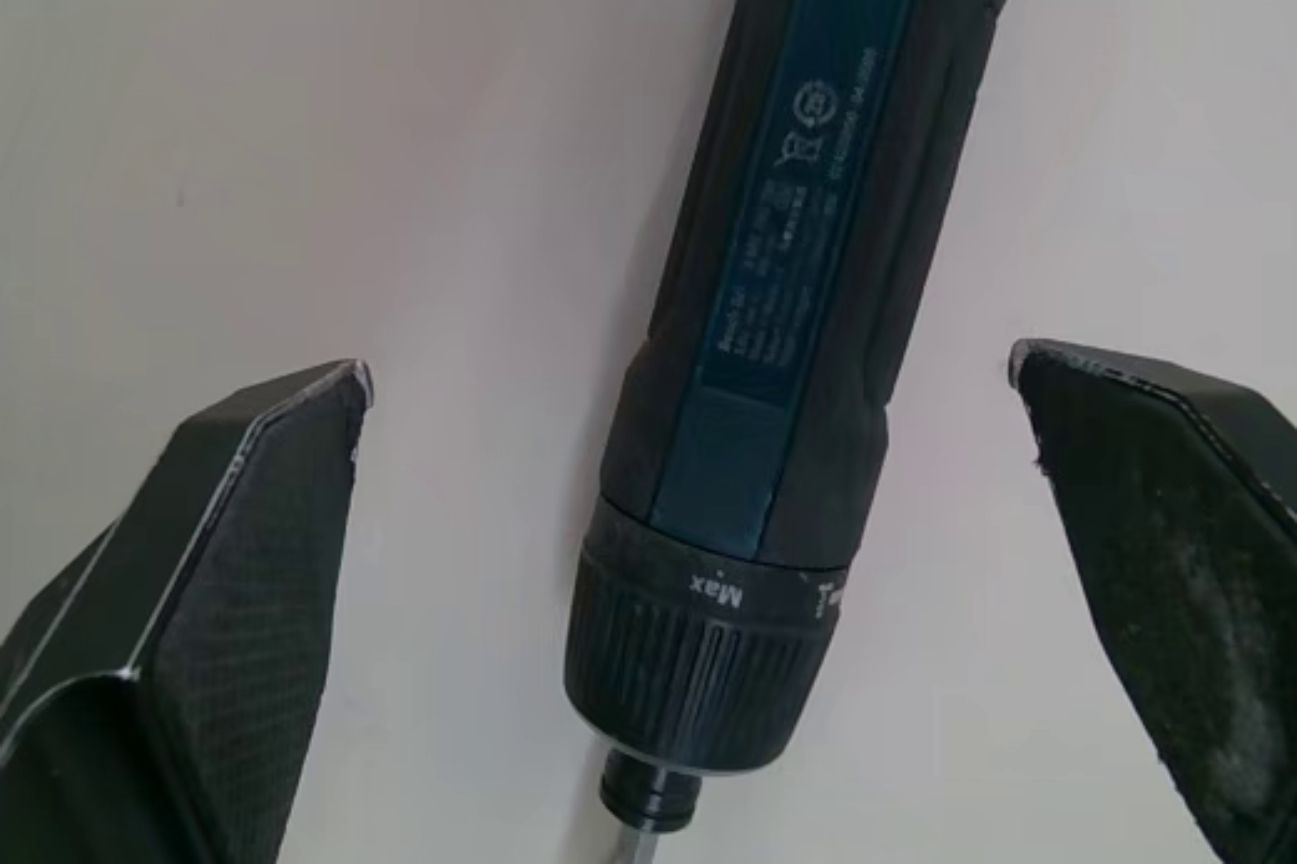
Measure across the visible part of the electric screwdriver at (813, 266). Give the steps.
Actual span: about 3.4 cm
Opposite edges: (675, 229), (920, 295)
Span in the image = sqrt((920 - 675)^2 + (295 - 229)^2) = 254 px
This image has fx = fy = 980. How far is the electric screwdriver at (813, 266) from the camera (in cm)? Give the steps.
Depth = focal length * actual span / span in the image = 980 * 3.4 / 254 = 13.1 cm
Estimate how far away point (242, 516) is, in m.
0.070
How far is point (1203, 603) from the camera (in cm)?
7.3
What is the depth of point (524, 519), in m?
0.157
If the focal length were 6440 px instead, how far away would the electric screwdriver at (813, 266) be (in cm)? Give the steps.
Depth = focal length * actual span / span in the image = 6440 * 3.4 / 254 = 86.2 cm
